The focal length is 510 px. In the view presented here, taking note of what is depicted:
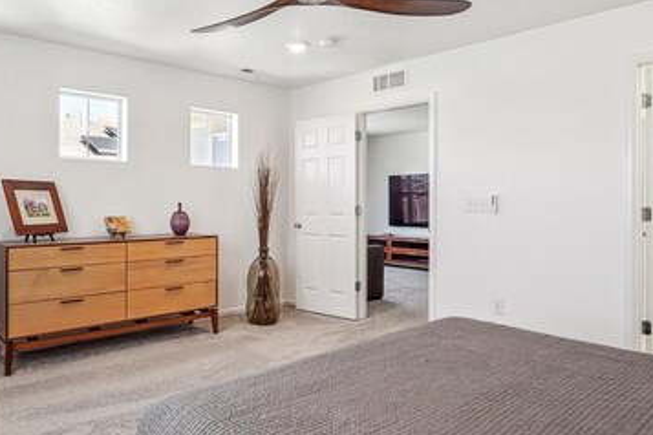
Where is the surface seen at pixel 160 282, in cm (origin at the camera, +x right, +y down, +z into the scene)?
(-134, 51, 398)

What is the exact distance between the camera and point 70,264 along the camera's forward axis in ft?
11.2

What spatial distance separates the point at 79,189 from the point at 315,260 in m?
2.41

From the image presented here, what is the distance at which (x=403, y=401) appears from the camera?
1472 mm

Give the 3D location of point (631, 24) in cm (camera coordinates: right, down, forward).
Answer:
(188, -121, 341)

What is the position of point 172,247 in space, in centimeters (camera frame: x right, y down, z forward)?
(-126, 24, 406)

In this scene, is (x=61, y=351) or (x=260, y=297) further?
(x=260, y=297)

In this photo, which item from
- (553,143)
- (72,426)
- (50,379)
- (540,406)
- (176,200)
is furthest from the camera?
(176,200)

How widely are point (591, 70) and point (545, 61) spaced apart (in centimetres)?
31

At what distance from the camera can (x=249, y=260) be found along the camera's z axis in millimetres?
5230

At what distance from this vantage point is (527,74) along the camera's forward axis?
12.7 ft

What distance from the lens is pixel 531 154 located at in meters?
3.87

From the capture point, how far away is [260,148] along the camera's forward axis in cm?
531

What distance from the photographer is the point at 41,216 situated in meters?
3.58

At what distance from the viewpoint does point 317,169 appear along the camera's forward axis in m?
5.27

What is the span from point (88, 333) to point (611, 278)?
353 centimetres

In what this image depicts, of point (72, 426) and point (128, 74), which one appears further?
point (128, 74)

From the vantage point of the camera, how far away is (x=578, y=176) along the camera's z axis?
12.0ft

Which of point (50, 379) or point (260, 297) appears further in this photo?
point (260, 297)

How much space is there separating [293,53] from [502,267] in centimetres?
234

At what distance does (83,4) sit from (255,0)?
3.53 ft

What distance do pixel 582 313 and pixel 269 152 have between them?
10.4ft

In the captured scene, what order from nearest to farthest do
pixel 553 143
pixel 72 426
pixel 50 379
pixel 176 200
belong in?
pixel 72 426, pixel 50 379, pixel 553 143, pixel 176 200
